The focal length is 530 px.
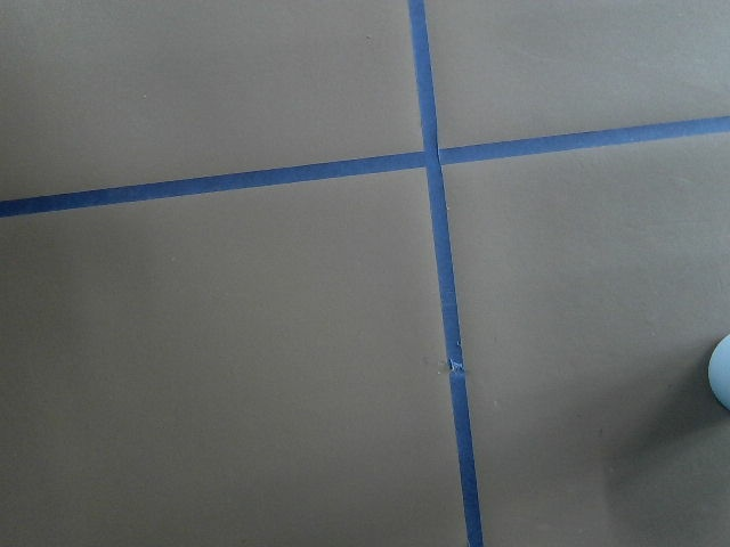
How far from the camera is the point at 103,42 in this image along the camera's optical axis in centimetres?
32.9

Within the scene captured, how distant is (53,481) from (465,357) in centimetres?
27.7

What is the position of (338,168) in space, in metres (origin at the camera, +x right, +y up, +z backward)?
(-0.017, 0.068, -0.333)

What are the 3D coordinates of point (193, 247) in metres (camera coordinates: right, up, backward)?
(-0.109, 0.018, -0.335)

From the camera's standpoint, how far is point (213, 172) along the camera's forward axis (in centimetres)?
33.3

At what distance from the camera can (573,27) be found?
0.330m

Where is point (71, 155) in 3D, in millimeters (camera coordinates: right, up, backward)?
(-184, 76, -332)

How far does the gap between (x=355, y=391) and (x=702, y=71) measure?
0.976 ft

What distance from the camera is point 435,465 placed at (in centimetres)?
34.1

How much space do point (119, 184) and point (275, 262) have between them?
0.109 m

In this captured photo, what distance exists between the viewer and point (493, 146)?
0.333 m

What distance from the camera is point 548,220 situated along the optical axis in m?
0.335

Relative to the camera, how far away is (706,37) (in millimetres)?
330

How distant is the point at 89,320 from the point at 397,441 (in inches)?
8.28

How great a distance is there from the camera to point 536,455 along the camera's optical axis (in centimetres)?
34.1

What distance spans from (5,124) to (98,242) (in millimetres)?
94

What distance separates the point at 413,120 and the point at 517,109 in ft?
0.214

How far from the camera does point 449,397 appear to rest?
0.339 metres
